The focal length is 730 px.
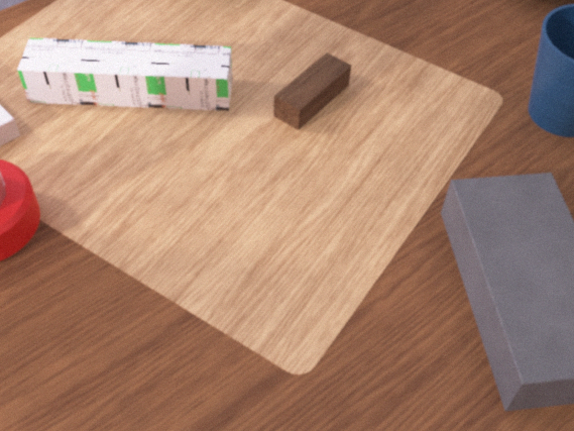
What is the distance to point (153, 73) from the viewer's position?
65.0cm

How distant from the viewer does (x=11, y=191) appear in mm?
565

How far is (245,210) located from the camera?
23.84 inches

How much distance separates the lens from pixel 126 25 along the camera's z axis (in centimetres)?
75.4

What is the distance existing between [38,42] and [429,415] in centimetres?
46.7

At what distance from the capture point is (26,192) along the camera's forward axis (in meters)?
0.566

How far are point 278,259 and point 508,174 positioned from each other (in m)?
0.223

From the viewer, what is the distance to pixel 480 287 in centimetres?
53.0

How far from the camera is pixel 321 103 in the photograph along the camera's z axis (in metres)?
0.677

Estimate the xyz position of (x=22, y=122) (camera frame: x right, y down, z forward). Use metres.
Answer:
(-0.236, -0.083, 0.661)

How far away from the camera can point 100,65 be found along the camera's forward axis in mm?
654

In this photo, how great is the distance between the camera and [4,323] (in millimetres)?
533

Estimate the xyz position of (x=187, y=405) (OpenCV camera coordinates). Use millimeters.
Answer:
(-68, 129, 497)

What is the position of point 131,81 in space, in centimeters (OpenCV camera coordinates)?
(-13.7, -11.8, 65.4)

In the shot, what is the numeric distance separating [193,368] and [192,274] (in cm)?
8.0

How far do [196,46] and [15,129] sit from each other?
17.5 centimetres
